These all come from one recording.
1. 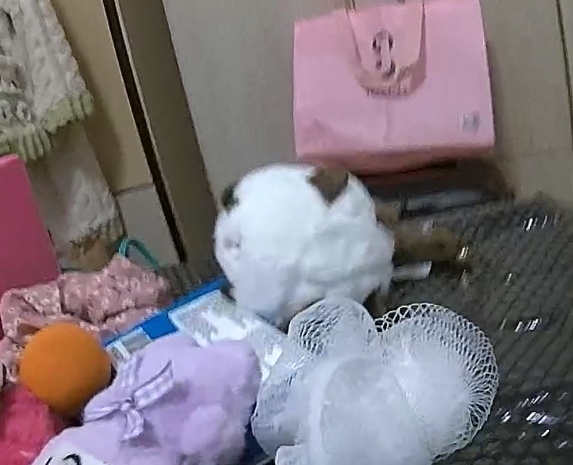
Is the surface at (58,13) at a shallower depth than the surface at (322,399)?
No
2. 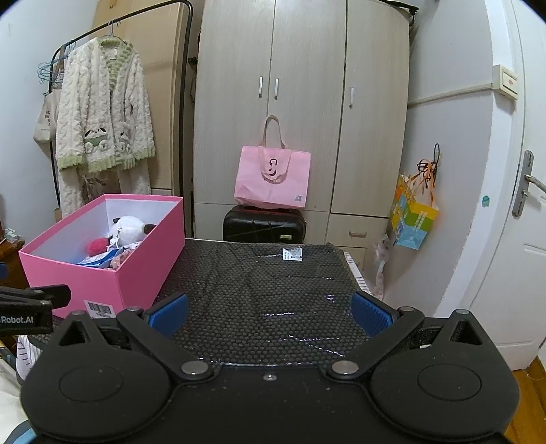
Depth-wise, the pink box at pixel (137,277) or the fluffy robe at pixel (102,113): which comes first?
It looks like the pink box is nearer.
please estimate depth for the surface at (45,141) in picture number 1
114.8 cm or so.
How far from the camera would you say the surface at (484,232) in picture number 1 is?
About 31.7 cm.
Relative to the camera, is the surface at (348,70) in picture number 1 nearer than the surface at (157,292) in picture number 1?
No
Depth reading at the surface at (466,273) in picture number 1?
About 28.3 cm from the camera.
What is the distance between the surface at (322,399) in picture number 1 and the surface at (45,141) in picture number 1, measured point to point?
117.5 cm
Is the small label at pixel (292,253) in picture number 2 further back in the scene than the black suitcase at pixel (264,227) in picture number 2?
No
